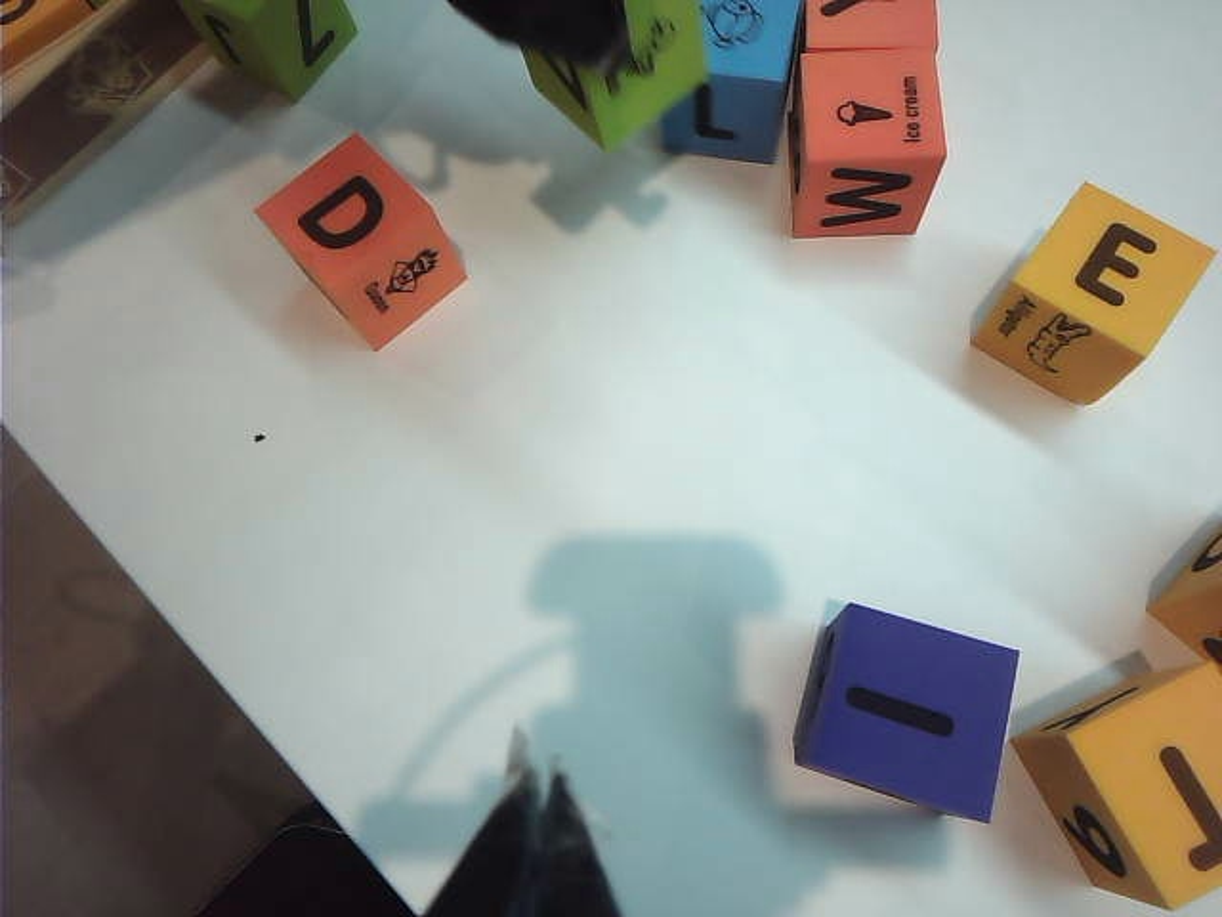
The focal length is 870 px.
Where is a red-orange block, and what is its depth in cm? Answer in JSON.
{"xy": [350, 218], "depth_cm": 33.0}
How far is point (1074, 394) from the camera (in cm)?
33.0
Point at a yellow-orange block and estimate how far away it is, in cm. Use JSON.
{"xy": [1100, 287], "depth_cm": 29.6}
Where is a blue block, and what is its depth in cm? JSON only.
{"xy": [905, 702], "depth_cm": 25.8}
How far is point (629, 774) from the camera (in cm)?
30.4
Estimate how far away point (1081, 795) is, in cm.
26.1
